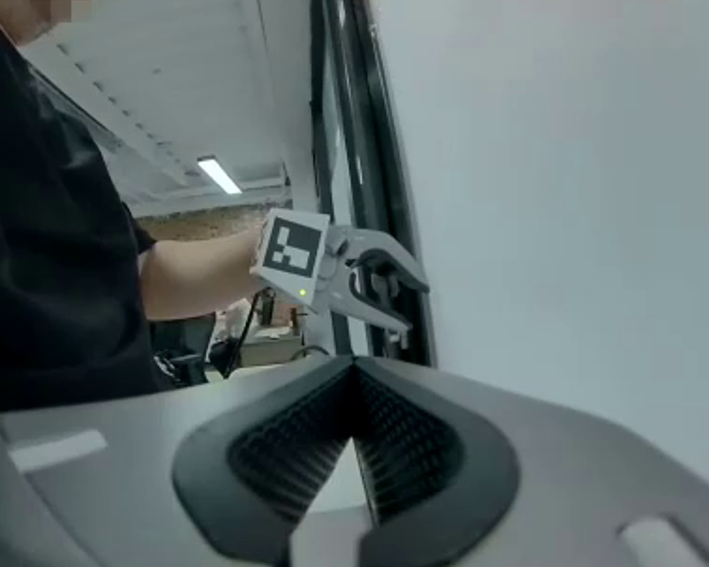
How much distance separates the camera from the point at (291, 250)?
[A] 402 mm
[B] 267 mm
[B] 267 mm

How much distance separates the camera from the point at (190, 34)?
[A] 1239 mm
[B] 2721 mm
[A] 1239 mm

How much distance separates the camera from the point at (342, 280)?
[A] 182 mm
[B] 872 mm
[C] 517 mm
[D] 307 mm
[D] 307 mm

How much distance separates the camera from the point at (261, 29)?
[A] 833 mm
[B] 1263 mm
[B] 1263 mm

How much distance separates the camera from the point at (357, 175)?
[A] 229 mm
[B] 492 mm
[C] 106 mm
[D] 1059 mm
[B] 492 mm

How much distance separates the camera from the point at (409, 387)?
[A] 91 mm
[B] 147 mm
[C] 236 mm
[A] 91 mm

